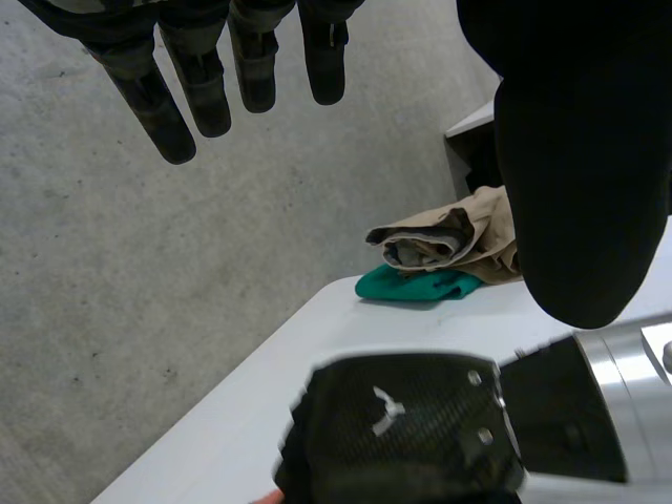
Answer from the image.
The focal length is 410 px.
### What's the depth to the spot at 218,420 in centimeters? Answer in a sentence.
The distance from the camera to the spot at 218,420 is 61.2 centimeters.

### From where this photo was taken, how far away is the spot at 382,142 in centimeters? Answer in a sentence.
The spot at 382,142 sits 125.9 centimeters from the camera.

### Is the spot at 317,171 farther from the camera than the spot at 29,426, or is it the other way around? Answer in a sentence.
Between the spot at 29,426 and the spot at 317,171, the one that lies farther from the camera is the spot at 317,171.

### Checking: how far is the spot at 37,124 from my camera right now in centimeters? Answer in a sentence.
The spot at 37,124 lies at roughly 57.9 centimeters from the camera.

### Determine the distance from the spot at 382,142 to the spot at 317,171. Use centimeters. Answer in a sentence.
The real-world distance between the spot at 382,142 and the spot at 317,171 is approximately 33.6 centimeters.

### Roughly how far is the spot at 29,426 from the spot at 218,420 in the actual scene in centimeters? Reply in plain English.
Straight-line distance, the spot at 29,426 to the spot at 218,420: 23.8 centimeters.

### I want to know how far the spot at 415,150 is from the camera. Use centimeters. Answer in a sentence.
The range from the camera to the spot at 415,150 is 141.1 centimeters.

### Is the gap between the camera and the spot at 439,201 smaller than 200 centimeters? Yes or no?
Yes

